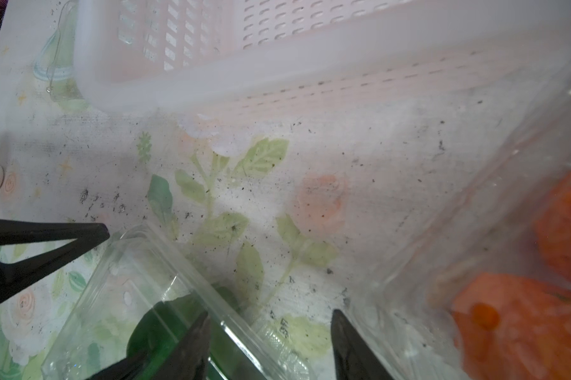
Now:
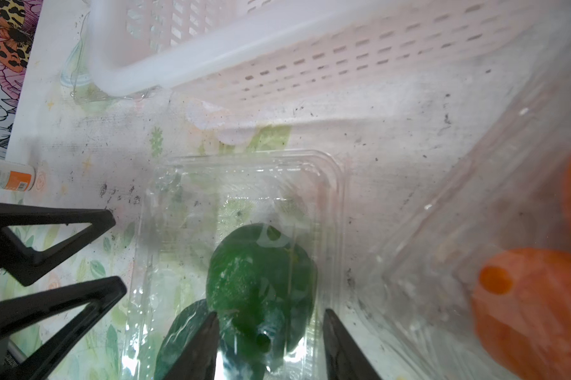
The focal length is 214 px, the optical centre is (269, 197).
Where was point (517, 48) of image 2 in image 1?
[507, 82]
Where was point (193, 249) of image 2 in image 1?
[184, 262]
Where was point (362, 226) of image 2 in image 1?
[358, 246]
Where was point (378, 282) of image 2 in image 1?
[373, 303]
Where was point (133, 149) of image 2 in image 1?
[118, 154]
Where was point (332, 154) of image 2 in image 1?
[330, 173]
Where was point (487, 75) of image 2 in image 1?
[478, 105]
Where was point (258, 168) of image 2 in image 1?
[253, 183]
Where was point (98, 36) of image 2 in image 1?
[86, 43]
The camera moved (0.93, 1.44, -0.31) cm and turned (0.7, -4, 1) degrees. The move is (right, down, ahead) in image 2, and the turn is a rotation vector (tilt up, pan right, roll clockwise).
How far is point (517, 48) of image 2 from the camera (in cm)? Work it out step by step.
Same point in image 1: (507, 82)
Lens distortion: small, but non-square pixels can throw off triangulation
Depth by eye: about 12.7 cm
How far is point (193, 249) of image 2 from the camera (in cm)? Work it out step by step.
Same point in image 1: (184, 262)
Lens distortion: small
With the camera's turn undone = (184, 262) rotated by (-0.7, 4, -1) degrees = (202, 265)
Shift in y = 265 - 249 = 16 px
Pixels from centre = 265 - 197 = 68 px
Depth = (focal length * move down - pixels from centre * move ahead) / shift = (214 * 1.44 - 68 * (-0.31)) / 16 = (308.16 - (-21.08)) / 16 = 329.24 / 16 = 20.6 cm
